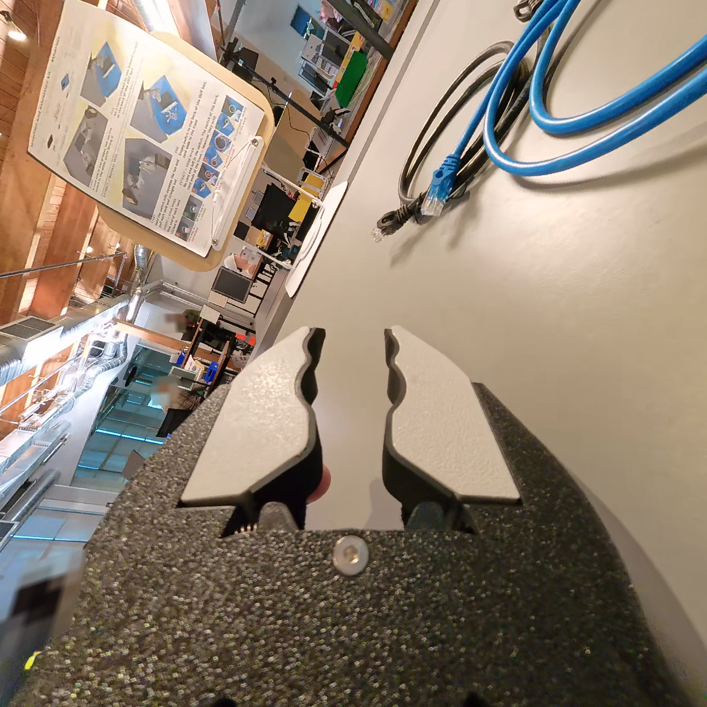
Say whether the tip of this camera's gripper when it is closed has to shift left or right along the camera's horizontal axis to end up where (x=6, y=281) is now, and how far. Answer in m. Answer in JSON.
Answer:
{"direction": "left", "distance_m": 4.178}

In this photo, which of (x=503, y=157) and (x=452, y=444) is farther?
(x=503, y=157)

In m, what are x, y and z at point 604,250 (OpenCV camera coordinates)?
(0.091, -0.037, 0.108)

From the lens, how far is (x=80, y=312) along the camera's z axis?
4.70 m

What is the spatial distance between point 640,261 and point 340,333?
0.735 ft

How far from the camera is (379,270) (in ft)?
0.89

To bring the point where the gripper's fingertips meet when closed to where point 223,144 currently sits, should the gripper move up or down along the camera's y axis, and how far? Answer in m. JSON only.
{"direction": "up", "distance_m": 0.365}

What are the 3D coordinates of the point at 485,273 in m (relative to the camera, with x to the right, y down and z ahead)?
(0.068, -0.042, 0.154)

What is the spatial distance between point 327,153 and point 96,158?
5.729 feet

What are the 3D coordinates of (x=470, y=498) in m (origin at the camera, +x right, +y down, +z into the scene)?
(0.025, 0.030, 0.062)

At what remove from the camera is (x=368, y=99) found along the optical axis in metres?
1.53

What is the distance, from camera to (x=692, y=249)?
0.09m

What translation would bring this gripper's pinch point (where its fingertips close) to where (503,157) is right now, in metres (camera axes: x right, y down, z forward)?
(0.079, -0.092, 0.012)

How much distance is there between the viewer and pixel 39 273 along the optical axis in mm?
4465

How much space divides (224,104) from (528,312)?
63.9cm

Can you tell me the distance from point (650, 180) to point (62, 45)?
35.95 inches

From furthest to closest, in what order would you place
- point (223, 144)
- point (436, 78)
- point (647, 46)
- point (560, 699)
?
1. point (223, 144)
2. point (436, 78)
3. point (647, 46)
4. point (560, 699)

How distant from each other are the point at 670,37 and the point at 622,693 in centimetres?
20.4

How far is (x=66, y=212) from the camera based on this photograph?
441.1 centimetres

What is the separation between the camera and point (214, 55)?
440.8 centimetres

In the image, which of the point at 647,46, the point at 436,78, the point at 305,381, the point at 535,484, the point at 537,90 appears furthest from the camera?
the point at 436,78

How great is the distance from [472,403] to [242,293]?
10.035ft

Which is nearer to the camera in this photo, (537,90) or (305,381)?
(305,381)

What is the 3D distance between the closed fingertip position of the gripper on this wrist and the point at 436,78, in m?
0.35

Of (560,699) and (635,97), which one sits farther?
(635,97)

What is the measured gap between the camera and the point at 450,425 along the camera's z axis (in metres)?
0.08

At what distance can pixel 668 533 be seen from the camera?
71mm
